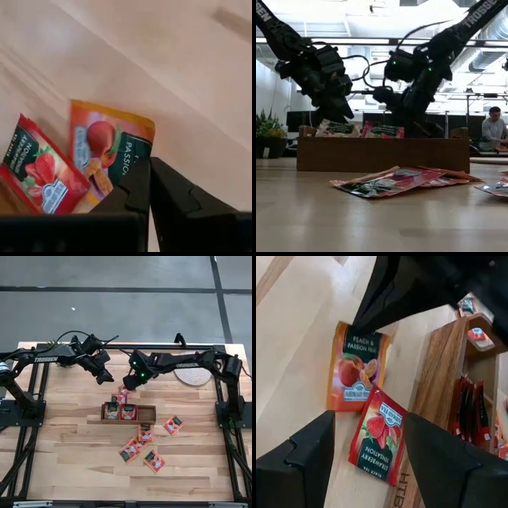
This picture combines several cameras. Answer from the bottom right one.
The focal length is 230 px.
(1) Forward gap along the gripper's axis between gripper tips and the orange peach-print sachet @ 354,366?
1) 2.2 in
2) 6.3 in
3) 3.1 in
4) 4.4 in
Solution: 4
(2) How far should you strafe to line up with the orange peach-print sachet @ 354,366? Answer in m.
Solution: Left 0.010 m.
